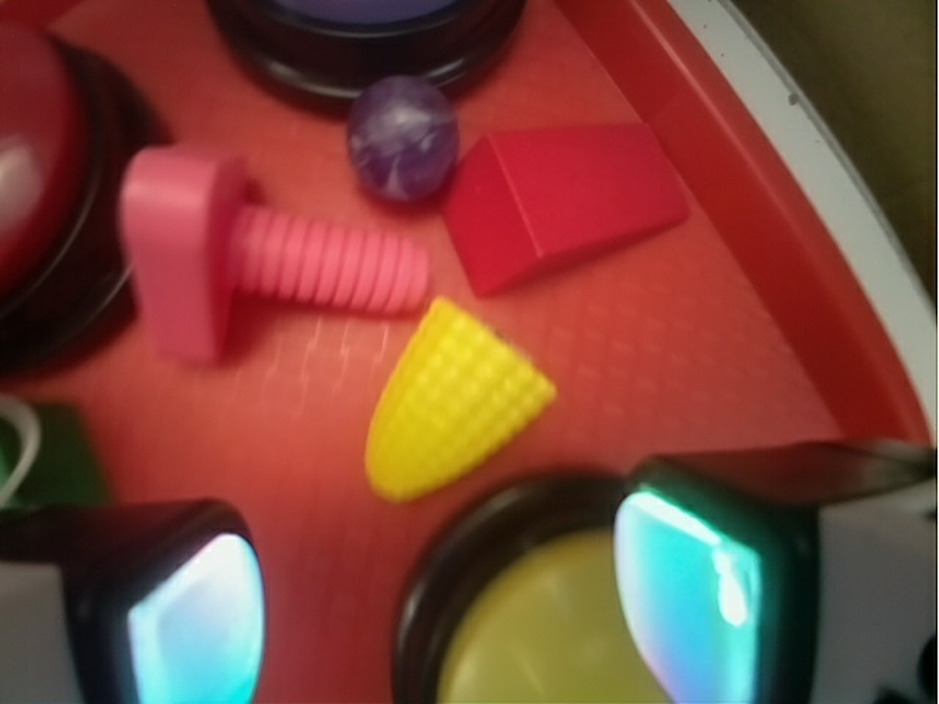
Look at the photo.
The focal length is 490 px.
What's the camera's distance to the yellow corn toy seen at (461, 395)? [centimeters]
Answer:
9.3
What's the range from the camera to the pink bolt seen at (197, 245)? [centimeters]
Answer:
8.0
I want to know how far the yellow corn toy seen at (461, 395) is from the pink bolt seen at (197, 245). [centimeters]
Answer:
5.4
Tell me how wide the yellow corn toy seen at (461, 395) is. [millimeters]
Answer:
26
